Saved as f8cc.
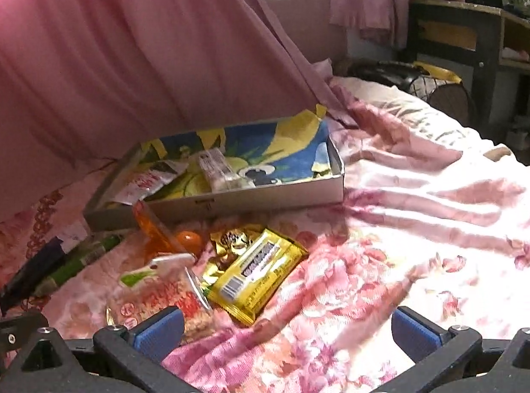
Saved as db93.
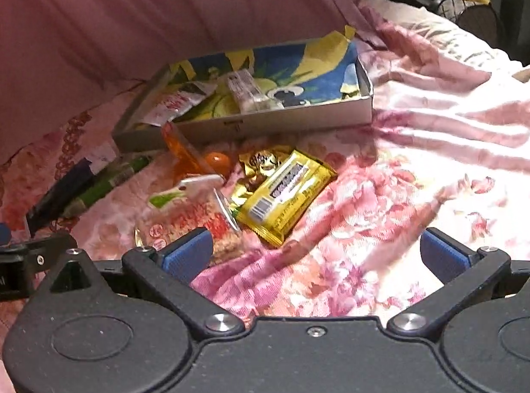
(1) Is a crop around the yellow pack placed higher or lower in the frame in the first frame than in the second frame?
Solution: lower
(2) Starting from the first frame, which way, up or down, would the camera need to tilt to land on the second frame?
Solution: down
